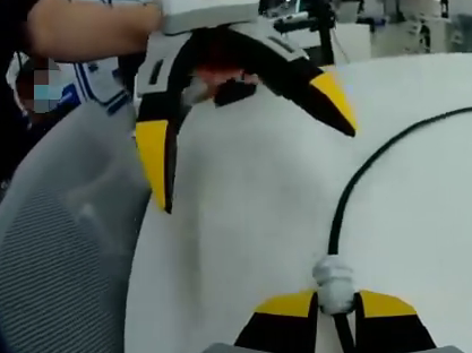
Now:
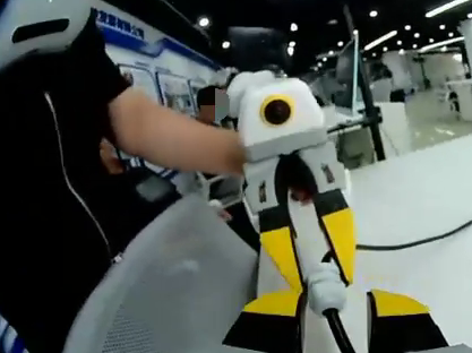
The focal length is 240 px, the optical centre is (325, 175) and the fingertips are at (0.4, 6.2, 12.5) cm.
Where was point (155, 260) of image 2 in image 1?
[41, 187]
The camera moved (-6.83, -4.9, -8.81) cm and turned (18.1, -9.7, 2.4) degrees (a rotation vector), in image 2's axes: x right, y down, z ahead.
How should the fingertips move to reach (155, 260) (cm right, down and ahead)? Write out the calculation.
In image 1: (41, 187)
Lens distortion: too large to triangulate
Depth ≈ 22.4 cm
Right of the camera ≈ -20.7 cm
Down from the camera ≈ 10.3 cm
Offset = (right, down, depth) - fingertips = (-20.7, 10.3, 22.4) - (0.4, 6.2, 12.5) = (-21.1, 4.1, 9.9) cm
Between the fingers? no
